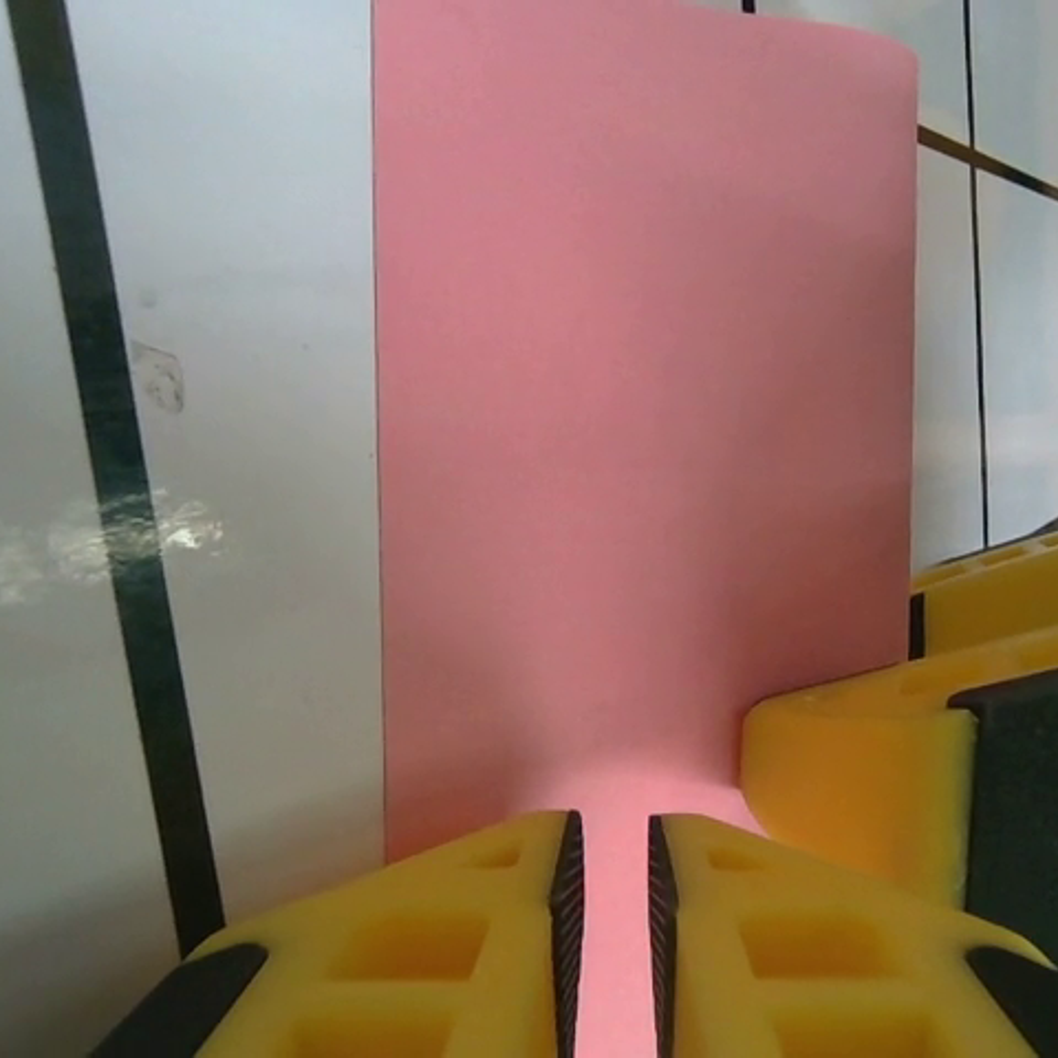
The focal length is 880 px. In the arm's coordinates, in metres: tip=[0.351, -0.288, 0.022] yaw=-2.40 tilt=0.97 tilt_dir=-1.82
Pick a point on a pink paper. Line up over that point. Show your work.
Pink paper: at (649, 199)
Spot straight below the gripper: (536, 828)
Gap right in the image ≈ 0.016 m
Gap up in the image ≈ 0.077 m
Image right, in the arm's axes = (cos(yaw), sin(yaw)) = (cos(-2.40), sin(-2.40)) = (-0.737, -0.675)
Image up, in the arm's axes = (-sin(yaw), cos(yaw)) = (0.675, -0.737)
Move = gap right * image right + gap up * image up = 0.016 * (-0.737, -0.675) + 0.077 * (0.675, -0.737) = (0.040, -0.068) m
Target = tip + move = (0.351, -0.288) + (0.040, -0.068) = (0.391, -0.356) m
Distance to move = sqrt(0.040^2 + (-0.068)^2) = 0.079 m
Lined up to begin with (within 0.02 m)? 0.079 >= 0.02, so no
